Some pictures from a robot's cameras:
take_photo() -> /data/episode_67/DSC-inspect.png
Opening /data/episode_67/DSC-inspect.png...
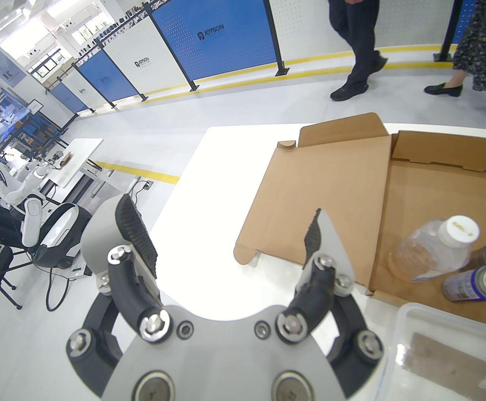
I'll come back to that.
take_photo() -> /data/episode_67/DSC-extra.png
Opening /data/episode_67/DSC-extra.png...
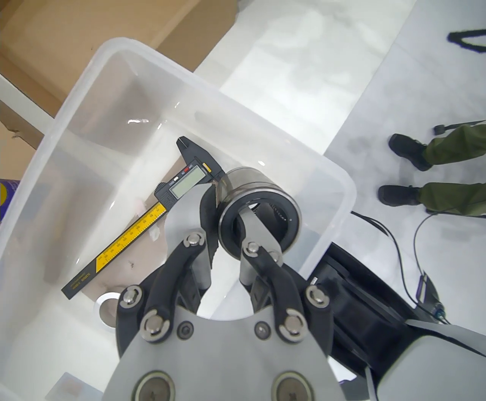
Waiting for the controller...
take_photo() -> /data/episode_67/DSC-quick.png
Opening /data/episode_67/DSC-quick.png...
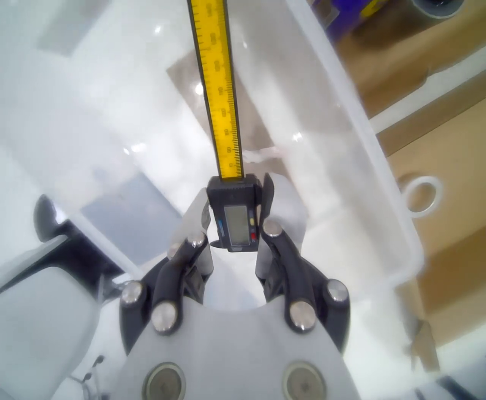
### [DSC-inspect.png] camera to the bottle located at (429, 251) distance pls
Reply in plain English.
0.20 metres, roughly.

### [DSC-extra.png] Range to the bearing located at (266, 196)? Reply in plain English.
About 0.12 metres from the camera.

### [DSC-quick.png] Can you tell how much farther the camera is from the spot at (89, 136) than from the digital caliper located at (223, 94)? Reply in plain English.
0.11 metres.

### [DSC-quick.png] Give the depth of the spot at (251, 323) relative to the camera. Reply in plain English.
Looks like 0.06 metres.

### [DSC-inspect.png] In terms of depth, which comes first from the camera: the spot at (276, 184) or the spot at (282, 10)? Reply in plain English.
Pretty sure it's the spot at (276, 184).

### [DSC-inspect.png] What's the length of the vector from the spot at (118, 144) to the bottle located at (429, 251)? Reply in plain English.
It's about 3.65 metres.

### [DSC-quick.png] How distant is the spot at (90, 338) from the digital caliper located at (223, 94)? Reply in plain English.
About 0.53 metres apart.

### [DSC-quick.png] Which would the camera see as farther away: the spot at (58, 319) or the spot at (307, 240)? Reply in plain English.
The spot at (58, 319) is the more distant one.

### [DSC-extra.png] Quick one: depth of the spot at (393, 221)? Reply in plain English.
0.95 metres or so.

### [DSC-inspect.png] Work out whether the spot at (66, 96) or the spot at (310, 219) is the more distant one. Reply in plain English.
the spot at (66, 96)

